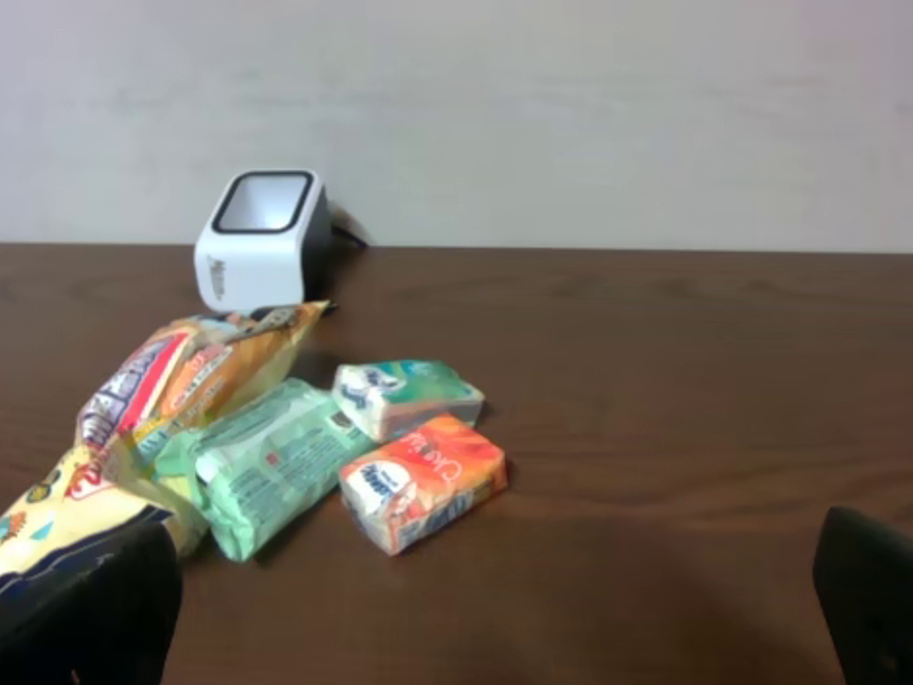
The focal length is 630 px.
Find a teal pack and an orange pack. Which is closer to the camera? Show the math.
Teal pack: pixel (407, 393), depth ≈ 33.9 cm
Orange pack: pixel (426, 480), depth ≈ 29.9 cm
Depths: 29.9 < 33.9
Answer: orange pack
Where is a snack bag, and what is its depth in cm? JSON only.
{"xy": [142, 418], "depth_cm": 30.9}
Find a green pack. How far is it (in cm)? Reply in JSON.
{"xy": [267, 461], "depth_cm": 30.7}
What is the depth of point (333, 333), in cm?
48.1
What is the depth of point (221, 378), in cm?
32.7
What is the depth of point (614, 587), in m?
0.279
